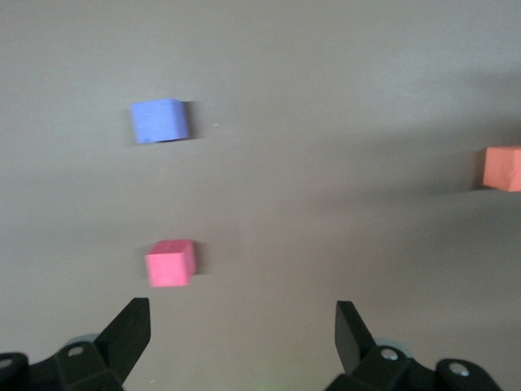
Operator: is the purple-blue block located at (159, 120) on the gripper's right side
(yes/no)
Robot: No.
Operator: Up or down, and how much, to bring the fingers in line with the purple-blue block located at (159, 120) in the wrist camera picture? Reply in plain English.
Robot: Target offset 15.1 cm up.
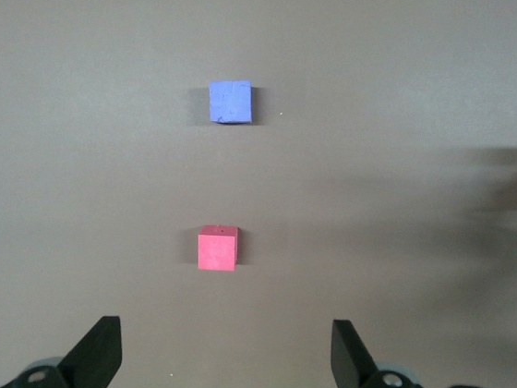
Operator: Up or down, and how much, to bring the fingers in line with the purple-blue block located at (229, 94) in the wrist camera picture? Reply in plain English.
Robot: Target offset 19.2 cm up.
